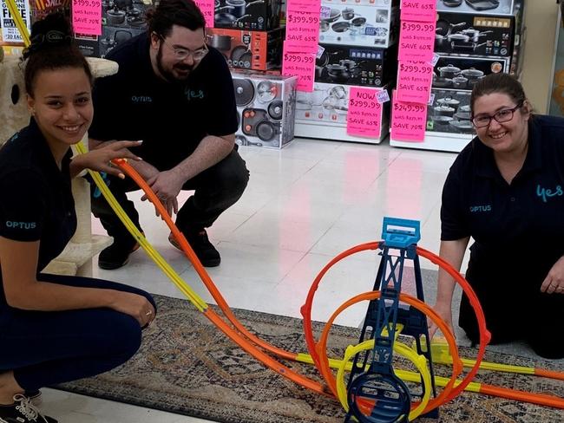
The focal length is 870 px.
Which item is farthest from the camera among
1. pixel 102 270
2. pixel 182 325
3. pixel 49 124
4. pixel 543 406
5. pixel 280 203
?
pixel 280 203

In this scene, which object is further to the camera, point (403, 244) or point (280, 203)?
point (280, 203)

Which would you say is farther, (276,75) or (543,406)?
(276,75)

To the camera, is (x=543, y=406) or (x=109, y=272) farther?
(x=109, y=272)

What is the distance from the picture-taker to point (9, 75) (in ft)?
7.47

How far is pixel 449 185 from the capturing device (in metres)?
2.31

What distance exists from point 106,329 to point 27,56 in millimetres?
630

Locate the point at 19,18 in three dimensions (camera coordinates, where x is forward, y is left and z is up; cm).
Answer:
(224, 68, 50)

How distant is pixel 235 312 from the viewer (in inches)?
103

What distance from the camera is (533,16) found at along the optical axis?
4.80 meters

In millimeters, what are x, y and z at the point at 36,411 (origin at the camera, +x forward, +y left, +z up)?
(1896, 538, -437)

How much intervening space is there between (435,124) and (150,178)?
7.50ft

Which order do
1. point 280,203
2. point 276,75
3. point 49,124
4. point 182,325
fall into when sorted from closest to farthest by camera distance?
1. point 49,124
2. point 182,325
3. point 280,203
4. point 276,75

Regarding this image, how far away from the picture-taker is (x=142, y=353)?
2336 mm

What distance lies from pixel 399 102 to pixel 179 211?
180 centimetres

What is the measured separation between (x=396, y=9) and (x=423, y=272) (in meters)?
2.17

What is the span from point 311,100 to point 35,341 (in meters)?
3.17

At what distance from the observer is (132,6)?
4.81 m

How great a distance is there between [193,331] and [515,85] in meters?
1.11

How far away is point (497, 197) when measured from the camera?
89.0 inches

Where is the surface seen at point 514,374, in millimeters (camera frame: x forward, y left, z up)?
(2281, -611, -428)

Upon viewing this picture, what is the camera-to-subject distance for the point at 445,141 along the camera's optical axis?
462 centimetres

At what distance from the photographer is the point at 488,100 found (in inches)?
83.0
